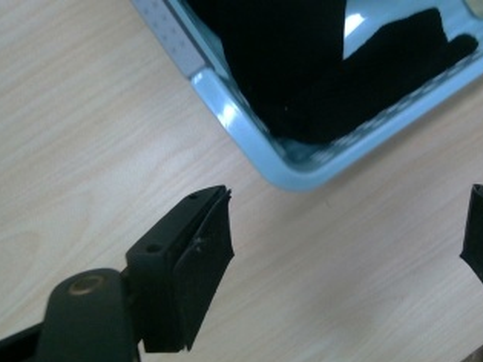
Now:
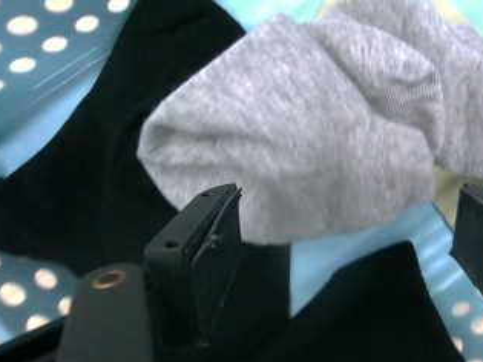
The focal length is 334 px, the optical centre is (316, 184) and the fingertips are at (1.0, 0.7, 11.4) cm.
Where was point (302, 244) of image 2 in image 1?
[354, 4]
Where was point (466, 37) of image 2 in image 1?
out of view
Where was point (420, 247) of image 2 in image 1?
[444, 13]
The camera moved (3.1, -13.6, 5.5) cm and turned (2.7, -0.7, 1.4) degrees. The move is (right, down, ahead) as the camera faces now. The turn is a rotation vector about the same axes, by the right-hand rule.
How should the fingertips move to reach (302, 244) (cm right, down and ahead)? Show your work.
Same point in image 1: (354, 4)
Lens distortion: small
With the camera's turn undone = (354, 4) rotated by (-2.7, 0.7, -1.4) degrees = (353, 23)
Shift in y = 23 − 244 = -221 px
Pixels from centre = 23 − 184 = -161 px
Depth = (focal length × move down − pixels from centre × move ahead) / shift = (334 × (-13.6) − (-161) × 5.5) / (-221) = (-4542.4 − (-885.5)) / (-221) = -3656.9 / (-221) = 16.5 cm
Right of the camera = (x − centre x) × depth / focal length = (302 − 316) × 16.5 / 334 = -0.7 cm
Down from the camera = (y − centre y) × depth / focal length = (244 − 184) × 16.5 / 334 = 3.0 cm
Offset = (right, down, depth) − fingertips = (-0.7, 3.0, 16.5) − (1.0, 0.7, 11.4) = (-1.7, 2.3, 5.1) cm
Between the fingers? no
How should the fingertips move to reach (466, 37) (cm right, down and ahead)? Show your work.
Same point in image 1: out of view, so can't triangulate
Estimated depth ≈ 13.2 cm
Right of the camera = (x − centre x) × depth / focal length = (466 − 316) × 13.2 / 334 = 5.9 cm
Down from the camera = (y − centre y) × depth / focal length = (37 − 184) × 13.2 / 334 = -5.8 cm
Offset = (right, down, depth) − fingertips = (5.9, -5.8, 13.2) − (1.0, 0.7, 11.4) = (4.9, -6.5, 1.8) cm
Between the fingers? no
